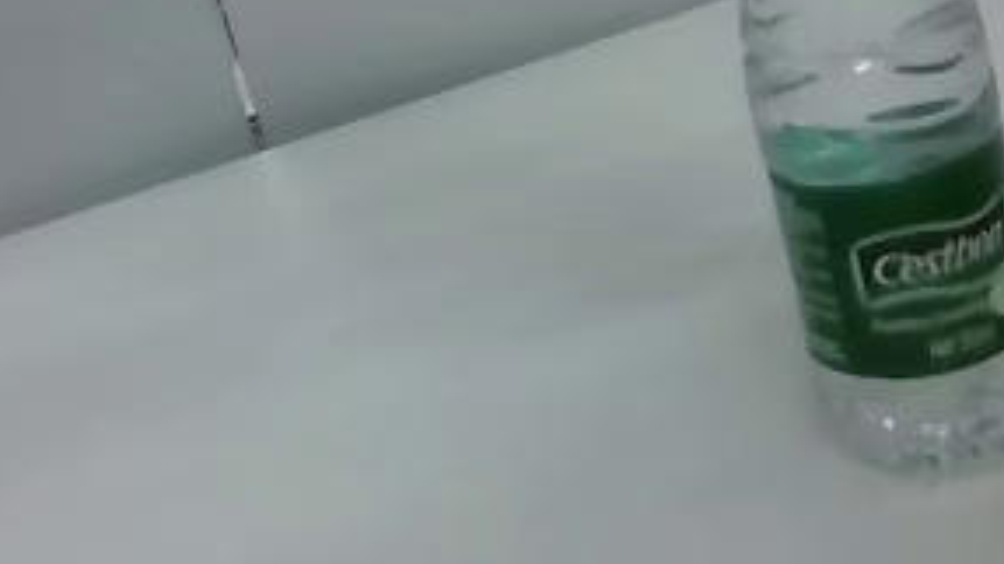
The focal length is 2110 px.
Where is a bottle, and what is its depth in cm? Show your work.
Position in the image: (872, 85)
Edges: (759, 139), (995, 88)
Size in pixels = √((995 − 759)² + (139 − 88)²) = 241 px
Physical size ≈ 5.9 cm
Depth = focal length × physical size / size in pixels = 2110 × 5.9 / 241 = 51.7 cm
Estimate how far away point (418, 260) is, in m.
0.777
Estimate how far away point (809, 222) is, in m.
0.529
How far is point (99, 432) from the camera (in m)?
0.706
